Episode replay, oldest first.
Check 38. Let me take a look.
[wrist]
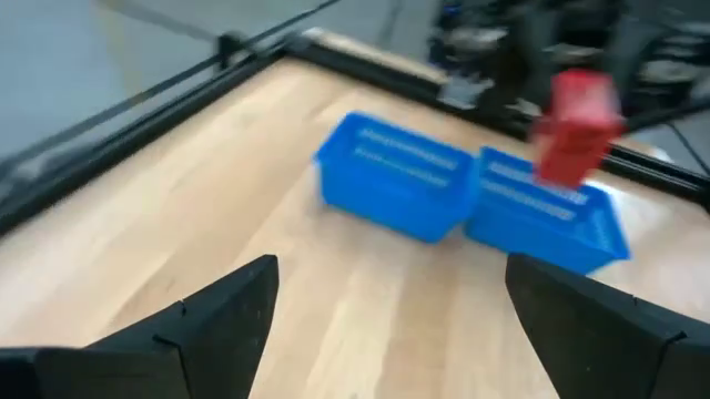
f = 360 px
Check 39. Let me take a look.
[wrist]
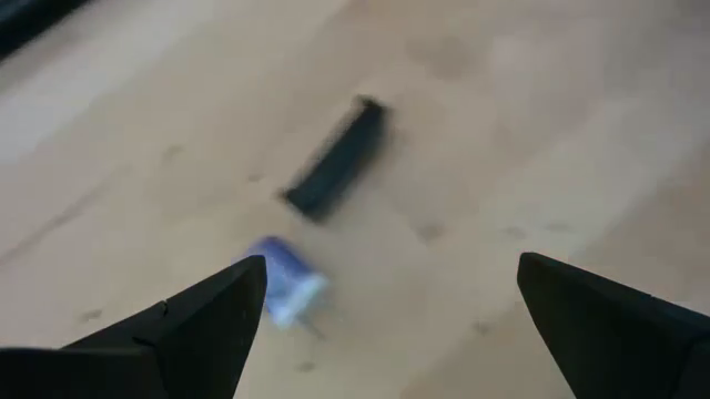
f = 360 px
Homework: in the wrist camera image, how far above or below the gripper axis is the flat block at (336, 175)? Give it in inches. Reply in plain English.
The gripper's vertical error to the flat block at (336, 175), expressed in its own frame, is 0.5 inches up.
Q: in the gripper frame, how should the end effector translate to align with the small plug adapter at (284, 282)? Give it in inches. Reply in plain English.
The alignment correction needed for the small plug adapter at (284, 282) in the gripper's frame is 1.6 inches to the left and 1.1 inches down.
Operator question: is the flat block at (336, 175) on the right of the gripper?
No
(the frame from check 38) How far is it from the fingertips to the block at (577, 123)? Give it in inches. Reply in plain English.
Measured from the fingertips, the block at (577, 123) is 5.5 inches away.
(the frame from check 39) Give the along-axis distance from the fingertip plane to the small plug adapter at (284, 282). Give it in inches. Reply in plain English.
Along the tool axis, the small plug adapter at (284, 282) sits beyond the tool tip by 1.4 inches.
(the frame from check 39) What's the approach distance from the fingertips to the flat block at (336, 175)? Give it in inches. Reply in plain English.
The forward offset of the flat block at (336, 175) from the gripper's fingertips along the gripper's axis is 2.4 inches.
